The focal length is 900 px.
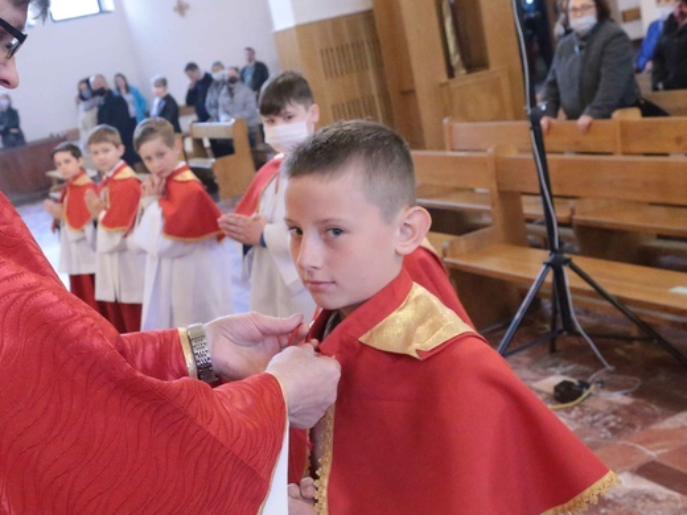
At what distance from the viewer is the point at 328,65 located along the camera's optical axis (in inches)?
381

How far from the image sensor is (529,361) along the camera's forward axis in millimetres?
4411

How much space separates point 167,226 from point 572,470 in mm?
3316

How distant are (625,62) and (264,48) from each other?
9.82 m

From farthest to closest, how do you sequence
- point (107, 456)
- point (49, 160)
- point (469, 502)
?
point (49, 160) > point (469, 502) > point (107, 456)

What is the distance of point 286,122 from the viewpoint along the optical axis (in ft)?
11.1

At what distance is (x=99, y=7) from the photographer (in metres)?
17.9

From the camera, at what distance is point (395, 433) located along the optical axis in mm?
1537

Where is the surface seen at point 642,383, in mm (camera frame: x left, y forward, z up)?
(-1285, 3942, -543)

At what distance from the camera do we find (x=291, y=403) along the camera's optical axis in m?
1.45

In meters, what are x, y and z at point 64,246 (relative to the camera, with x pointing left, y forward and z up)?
(1.82, 5.76, 0.07)

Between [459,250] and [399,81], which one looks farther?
[399,81]

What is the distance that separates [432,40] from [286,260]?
6.47m

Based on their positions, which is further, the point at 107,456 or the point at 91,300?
the point at 91,300

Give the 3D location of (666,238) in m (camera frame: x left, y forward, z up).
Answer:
(-1.90, 5.41, 0.11)

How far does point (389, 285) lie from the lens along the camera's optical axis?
163 centimetres

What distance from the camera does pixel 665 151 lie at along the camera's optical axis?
4747 millimetres

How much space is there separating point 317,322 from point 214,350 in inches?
8.2

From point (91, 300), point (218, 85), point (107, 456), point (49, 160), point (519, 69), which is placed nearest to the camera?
point (107, 456)

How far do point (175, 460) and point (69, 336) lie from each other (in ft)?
0.75

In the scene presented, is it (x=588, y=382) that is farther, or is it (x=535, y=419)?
(x=588, y=382)

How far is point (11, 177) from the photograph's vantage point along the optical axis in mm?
16264

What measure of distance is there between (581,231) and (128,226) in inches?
99.0
